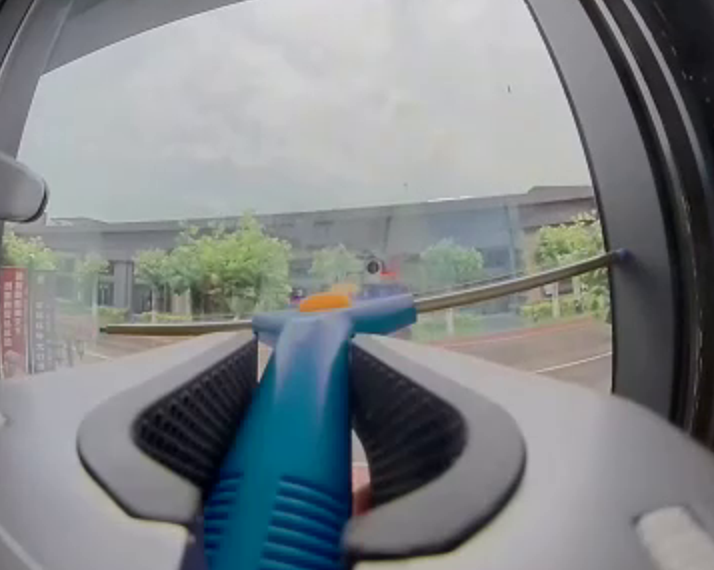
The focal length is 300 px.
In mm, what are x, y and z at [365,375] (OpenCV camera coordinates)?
(3, 29, 101)

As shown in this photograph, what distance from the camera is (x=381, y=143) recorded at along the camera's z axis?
0.22 m

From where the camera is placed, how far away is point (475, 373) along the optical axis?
3.06 inches

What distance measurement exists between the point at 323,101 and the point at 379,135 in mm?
59

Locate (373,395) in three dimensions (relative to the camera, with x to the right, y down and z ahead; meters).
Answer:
(0.005, 0.034, 0.097)

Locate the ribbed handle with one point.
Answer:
(273,527)

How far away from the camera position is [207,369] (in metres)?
0.08

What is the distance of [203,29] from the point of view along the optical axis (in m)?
0.22

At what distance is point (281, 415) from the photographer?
0.09 meters

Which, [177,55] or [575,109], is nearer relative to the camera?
[575,109]

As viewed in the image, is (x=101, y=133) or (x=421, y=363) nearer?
(x=421, y=363)

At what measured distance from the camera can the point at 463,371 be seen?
0.08 meters

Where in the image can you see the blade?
(507, 285)

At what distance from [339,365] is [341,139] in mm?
184

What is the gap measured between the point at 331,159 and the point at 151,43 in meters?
0.29

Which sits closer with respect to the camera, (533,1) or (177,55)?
(533,1)

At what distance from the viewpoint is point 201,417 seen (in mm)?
75

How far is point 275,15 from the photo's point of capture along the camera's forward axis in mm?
215

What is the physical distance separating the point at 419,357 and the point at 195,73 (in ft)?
1.08
